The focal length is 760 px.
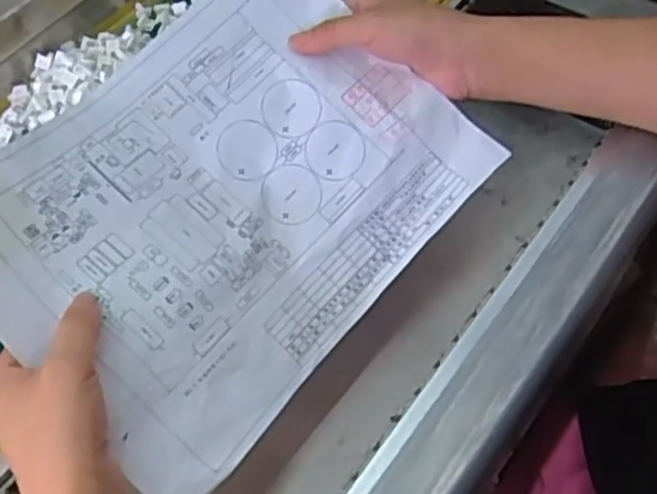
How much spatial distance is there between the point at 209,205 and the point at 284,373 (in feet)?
0.355

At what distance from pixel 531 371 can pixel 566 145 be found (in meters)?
0.266

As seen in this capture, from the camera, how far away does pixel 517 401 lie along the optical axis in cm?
39.9

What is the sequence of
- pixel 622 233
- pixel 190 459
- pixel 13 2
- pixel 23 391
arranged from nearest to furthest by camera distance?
pixel 23 391
pixel 190 459
pixel 622 233
pixel 13 2

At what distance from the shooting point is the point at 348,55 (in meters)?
0.473

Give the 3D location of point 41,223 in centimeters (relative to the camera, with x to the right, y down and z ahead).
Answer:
(-15.5, -1.3, 41.0)

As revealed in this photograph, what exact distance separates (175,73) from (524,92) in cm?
21.4

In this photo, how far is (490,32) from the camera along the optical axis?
446mm

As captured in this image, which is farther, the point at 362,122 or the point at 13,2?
the point at 13,2

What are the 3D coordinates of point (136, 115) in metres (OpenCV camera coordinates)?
(-0.116, -0.079, 0.454)

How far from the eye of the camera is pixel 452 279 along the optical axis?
55.7 centimetres

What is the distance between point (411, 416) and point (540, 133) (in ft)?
1.010

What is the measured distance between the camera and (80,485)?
0.339m

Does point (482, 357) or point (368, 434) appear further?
point (368, 434)

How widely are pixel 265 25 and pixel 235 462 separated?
0.859 feet

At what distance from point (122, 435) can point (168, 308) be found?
7.0cm

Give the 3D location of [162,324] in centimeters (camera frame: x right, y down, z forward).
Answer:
(-9.0, 4.2, 41.5)

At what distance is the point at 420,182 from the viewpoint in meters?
0.471

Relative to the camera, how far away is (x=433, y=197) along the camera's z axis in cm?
46.9

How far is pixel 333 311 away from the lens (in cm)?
46.3

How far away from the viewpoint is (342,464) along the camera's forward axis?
50.2 cm

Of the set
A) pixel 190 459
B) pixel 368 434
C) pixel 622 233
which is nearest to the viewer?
pixel 190 459
